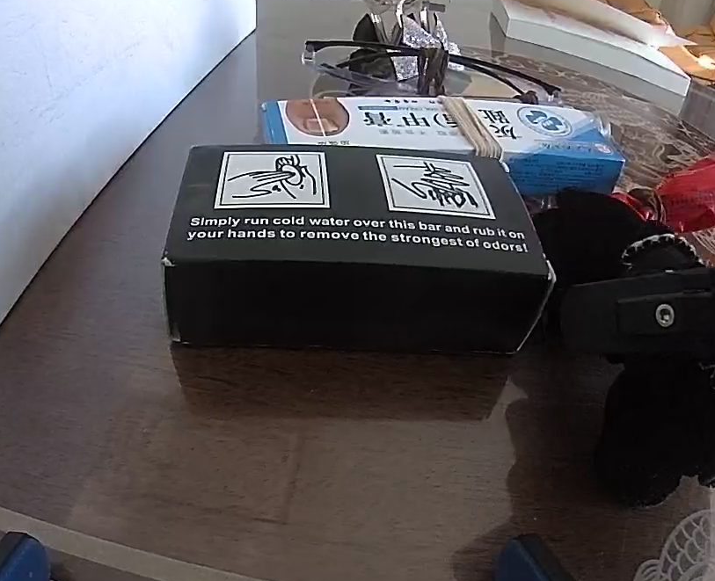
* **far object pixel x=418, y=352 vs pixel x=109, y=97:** Pixel x=109, y=97.
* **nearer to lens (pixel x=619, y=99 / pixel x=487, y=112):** Pixel x=487, y=112.
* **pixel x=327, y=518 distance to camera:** 11.7cm.
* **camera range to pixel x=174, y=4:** 24.5cm.
